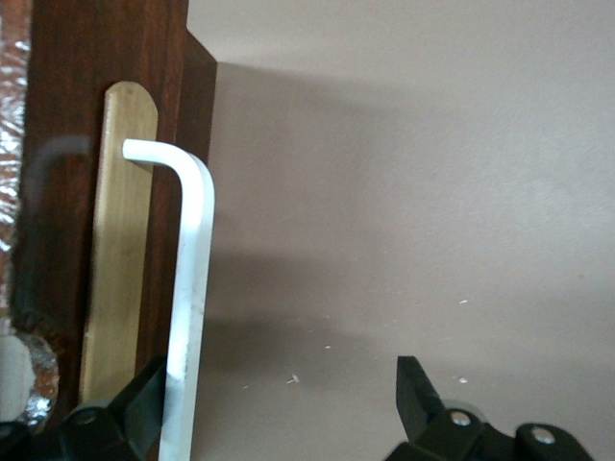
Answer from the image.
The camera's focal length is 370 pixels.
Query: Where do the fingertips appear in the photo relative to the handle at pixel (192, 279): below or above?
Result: Below.
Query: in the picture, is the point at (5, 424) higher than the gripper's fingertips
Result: No.
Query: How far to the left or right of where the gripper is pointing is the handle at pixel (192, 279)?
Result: Left: 3.1 cm.
